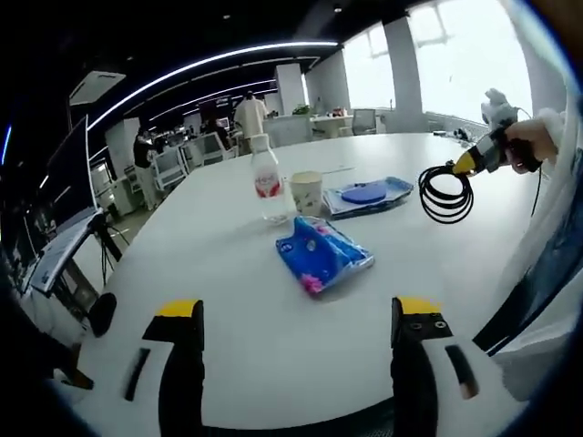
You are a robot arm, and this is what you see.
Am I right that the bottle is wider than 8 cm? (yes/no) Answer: No.
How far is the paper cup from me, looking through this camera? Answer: Roughly 37.7 cm.
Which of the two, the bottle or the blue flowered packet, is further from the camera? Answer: The bottle.
